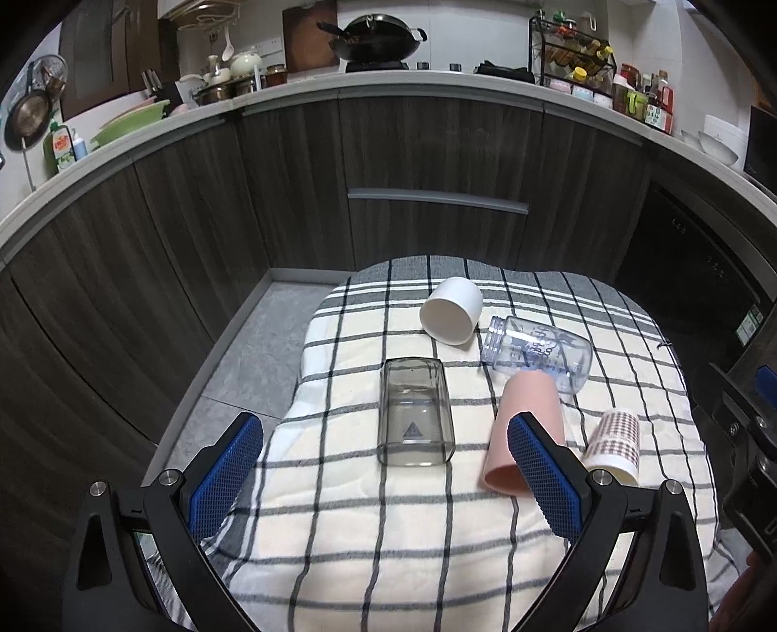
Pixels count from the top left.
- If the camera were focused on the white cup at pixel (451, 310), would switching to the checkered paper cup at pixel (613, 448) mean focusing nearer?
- Yes
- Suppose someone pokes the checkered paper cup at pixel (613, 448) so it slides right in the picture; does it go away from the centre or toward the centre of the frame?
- Away from the centre
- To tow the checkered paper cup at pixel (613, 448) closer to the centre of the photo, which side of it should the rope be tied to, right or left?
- Left
